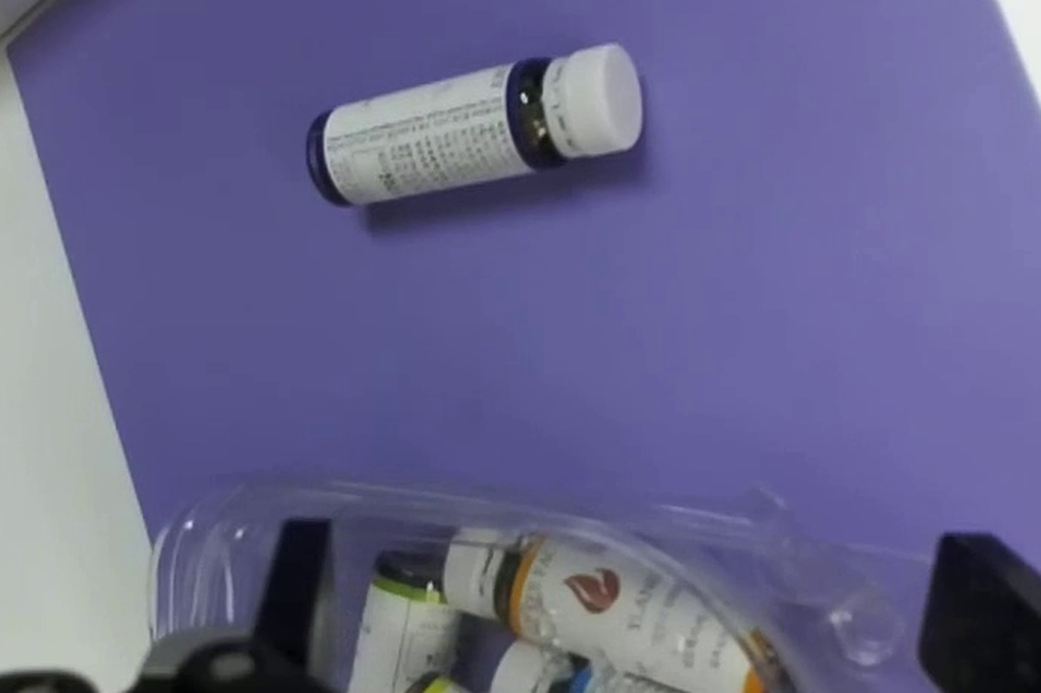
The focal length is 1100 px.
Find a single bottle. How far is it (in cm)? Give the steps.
Pixel: (477, 125)
Endpoints: (309, 166), (644, 90)
Apparent size = sqrt((644 - 309)^2 + (166 - 90)^2) = 344 px
Physical size ≈ 8.1 cm
Depth = focal length * physical size / apparent size = 1100 * 8.1 / 344 = 25.9 cm
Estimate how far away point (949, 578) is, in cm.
15.3
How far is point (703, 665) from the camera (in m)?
0.22
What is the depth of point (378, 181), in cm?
26.1
